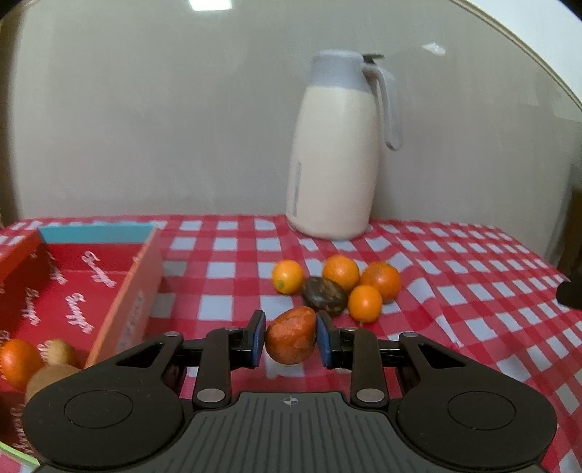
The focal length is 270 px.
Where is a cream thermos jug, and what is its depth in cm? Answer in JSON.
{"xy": [336, 150], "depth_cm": 32.1}
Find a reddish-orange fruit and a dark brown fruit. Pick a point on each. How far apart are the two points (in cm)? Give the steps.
Reddish-orange fruit: at (382, 276), depth ≈ 24.4 cm
Dark brown fruit: at (322, 294), depth ≈ 23.0 cm
Difference across the image ≈ 6.1 cm
Depth difference = 24.4 - 23.0 = 1.4 cm
Distance = sqrt(difference across the image^2 + depth difference^2) = sqrt(6.1^2 + 1.4^2) = 6.3 cm
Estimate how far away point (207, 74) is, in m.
0.365
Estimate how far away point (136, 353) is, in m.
0.078
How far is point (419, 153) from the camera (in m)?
0.472
